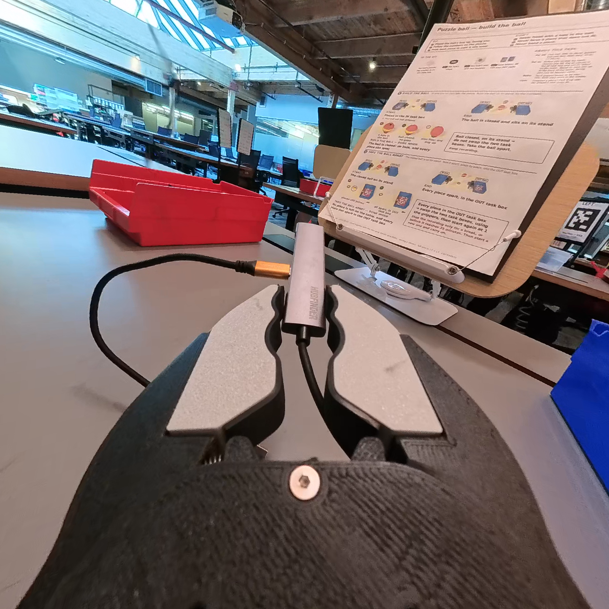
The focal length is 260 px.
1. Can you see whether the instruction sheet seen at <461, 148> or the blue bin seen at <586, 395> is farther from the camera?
the instruction sheet
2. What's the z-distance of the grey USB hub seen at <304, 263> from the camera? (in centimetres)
15.8 cm
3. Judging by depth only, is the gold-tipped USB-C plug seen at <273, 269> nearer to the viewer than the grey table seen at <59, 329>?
yes
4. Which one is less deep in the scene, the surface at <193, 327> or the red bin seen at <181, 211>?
the surface at <193, 327>
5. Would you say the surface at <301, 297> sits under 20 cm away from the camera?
yes
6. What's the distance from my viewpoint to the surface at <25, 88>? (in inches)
186.7 in
